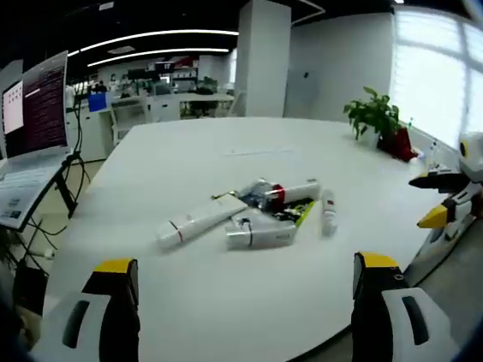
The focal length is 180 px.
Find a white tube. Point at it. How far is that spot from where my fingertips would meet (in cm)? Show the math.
Where the fingertips would meet: pixel (240, 243), depth ≈ 12.4 cm
White tube: pixel (181, 228), depth ≈ 28.2 cm
Forward = object depth − fingertip depth = 28.2 − 12.4 = 15.8 cm
Right of the fingertips ≈ -10.0 cm
Down from the fingertips ≈ 4.2 cm
Straight-line distance = √(forward² + right² + down²) = √(15.8² + (-10.0)² + 4.2²) = 19.2 cm
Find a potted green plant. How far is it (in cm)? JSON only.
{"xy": [373, 113], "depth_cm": 77.2}
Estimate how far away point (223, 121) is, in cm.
108.5
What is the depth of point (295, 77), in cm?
336.1
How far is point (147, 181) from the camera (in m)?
0.450
